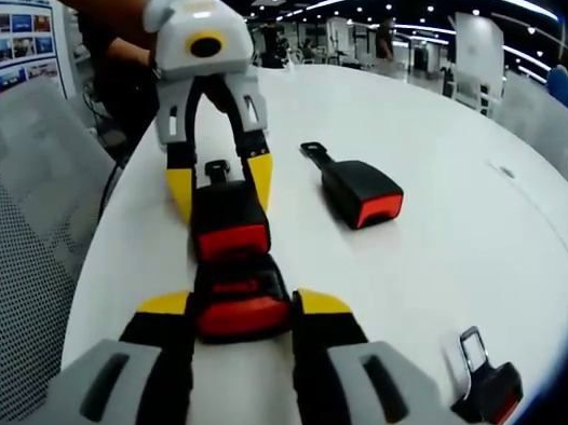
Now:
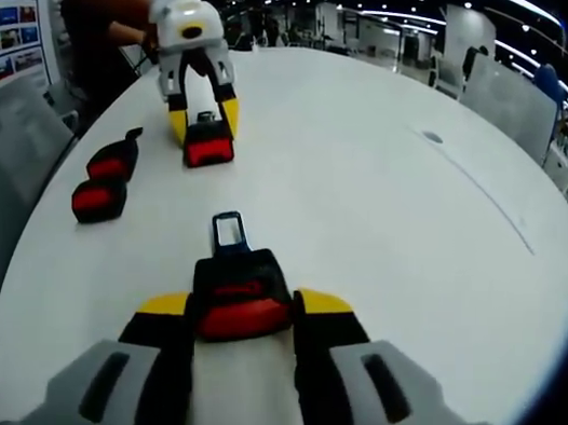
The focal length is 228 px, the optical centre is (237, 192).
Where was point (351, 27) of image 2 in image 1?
[362, 41]
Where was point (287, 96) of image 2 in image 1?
[374, 124]
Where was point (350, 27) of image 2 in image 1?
[361, 41]
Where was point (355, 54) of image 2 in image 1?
[368, 69]
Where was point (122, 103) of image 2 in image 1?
hidden
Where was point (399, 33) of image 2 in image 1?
[407, 45]
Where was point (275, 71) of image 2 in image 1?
[332, 92]
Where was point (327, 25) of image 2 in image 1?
[339, 40]
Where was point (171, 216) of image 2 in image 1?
[371, 309]
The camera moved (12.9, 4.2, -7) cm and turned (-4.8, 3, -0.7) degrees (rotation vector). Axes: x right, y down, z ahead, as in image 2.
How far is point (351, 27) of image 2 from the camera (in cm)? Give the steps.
Same point in image 1: (362, 41)
Lens distortion: too large to triangulate
Estimated depth ≈ 401.5 cm
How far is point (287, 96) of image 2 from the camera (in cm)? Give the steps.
Same point in image 1: (374, 124)
Lens distortion: too large to triangulate
Estimated depth ≈ 41.1 cm
